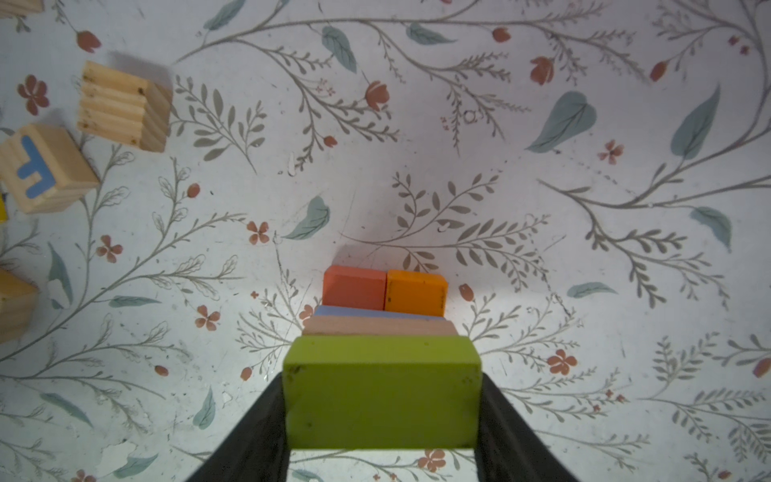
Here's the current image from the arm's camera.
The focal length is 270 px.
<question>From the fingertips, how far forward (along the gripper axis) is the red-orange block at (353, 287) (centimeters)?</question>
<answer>4.1</answer>
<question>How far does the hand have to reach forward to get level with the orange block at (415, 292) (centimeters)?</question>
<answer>4.0</answer>
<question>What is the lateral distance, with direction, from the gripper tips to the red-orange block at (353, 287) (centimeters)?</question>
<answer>1.2 left</answer>
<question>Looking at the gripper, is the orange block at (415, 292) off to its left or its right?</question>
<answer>right</answer>
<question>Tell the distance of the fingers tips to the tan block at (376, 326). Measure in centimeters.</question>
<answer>2.0</answer>
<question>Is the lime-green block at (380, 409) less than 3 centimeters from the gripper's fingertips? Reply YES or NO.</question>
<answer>YES.</answer>
